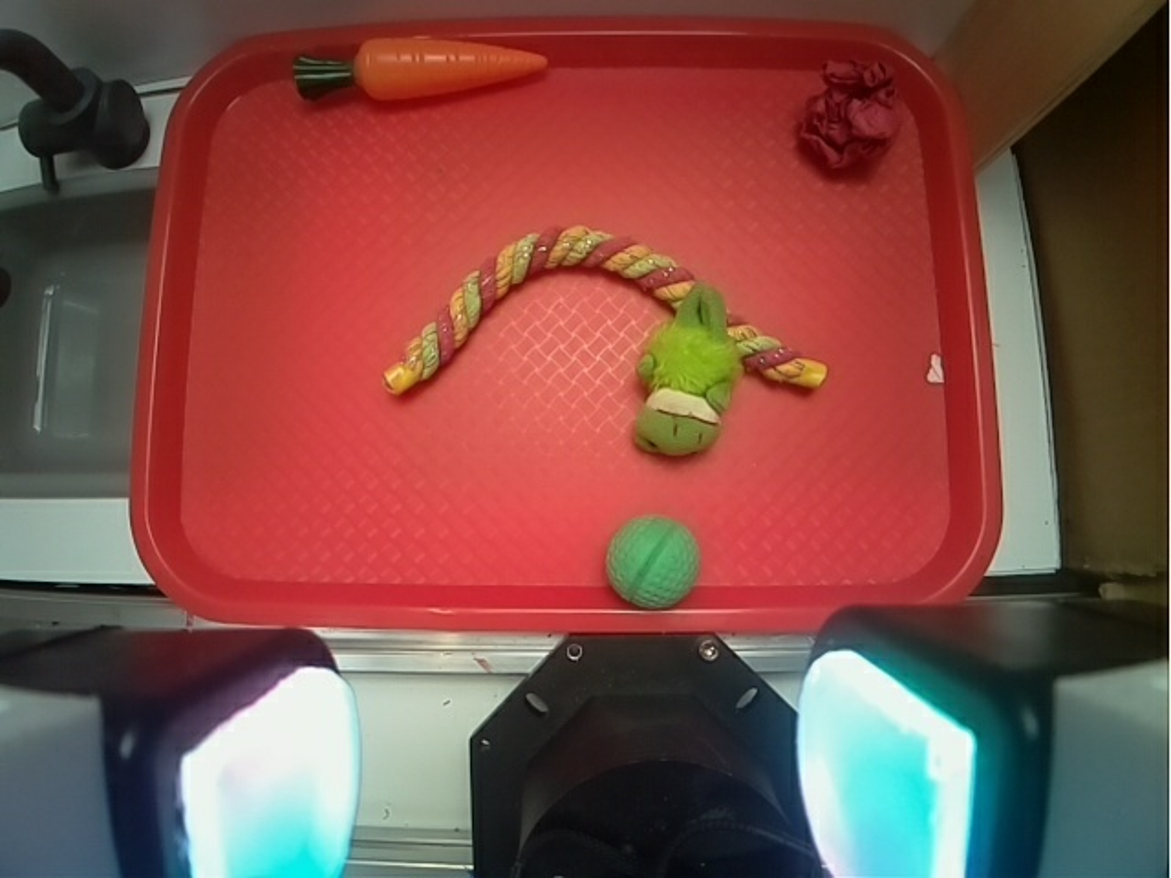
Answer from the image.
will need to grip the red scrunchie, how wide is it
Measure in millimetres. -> 44 millimeters
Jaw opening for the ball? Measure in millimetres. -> 39 millimeters
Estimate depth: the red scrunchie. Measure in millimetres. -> 276 millimeters
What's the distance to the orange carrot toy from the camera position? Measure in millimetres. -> 292 millimeters
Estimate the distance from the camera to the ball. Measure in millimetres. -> 246 millimeters
